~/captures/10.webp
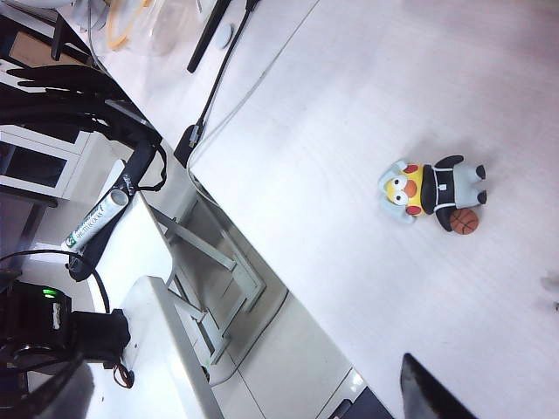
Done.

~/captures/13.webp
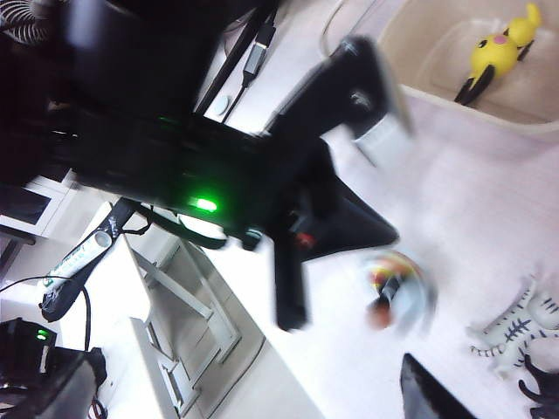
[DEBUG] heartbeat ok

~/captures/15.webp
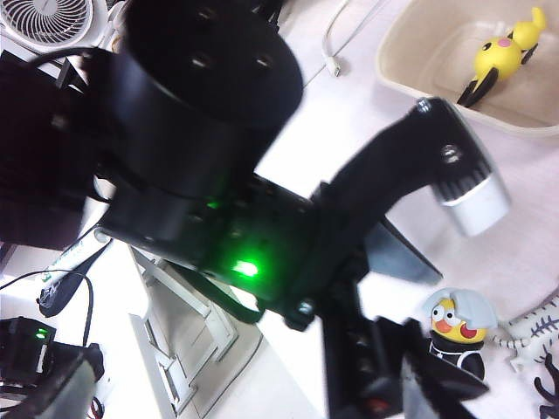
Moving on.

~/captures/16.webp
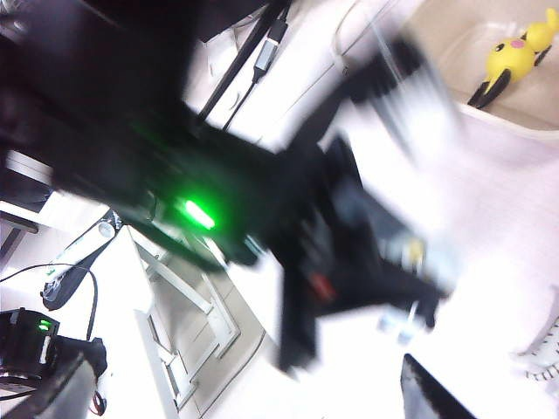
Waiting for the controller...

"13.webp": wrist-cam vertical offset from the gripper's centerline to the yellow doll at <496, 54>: up 27 mm
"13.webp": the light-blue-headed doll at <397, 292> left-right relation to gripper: right
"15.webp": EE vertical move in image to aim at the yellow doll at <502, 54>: up
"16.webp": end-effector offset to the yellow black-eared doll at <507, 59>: right 162 mm, up 24 mm and forward 237 mm
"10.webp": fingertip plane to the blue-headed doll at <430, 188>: 148 mm
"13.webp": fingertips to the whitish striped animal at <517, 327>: 211 mm
